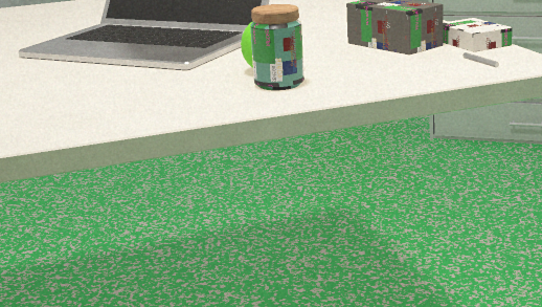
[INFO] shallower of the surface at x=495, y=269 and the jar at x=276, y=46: The jar at x=276, y=46
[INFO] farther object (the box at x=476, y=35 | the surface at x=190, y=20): The surface at x=190, y=20
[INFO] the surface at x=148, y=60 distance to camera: 133 centimetres
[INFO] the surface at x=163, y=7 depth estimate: 157 centimetres
